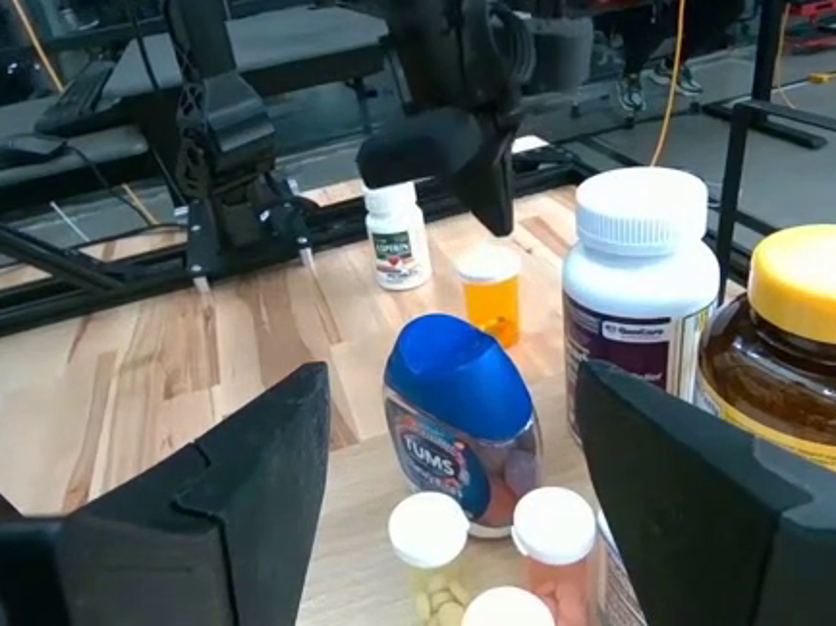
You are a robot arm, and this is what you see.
**Question:** If you numbered the white bottle near column 394, row 213 and the white cap near column 643, row 203 from left to right, which would get number 1: the white bottle near column 394, row 213 or the white cap near column 643, row 203?
**Answer:** The white bottle.

**Question:** If the image were cropped to keep only x < width / 2, would the white cap near column 643, row 203 be cut out?
**Answer:** Yes.

**Question:** Dragging both straight at the camera, does the white bottle near column 394, row 213 reach it after the white cap near column 643, row 203?
**Answer:** Yes.

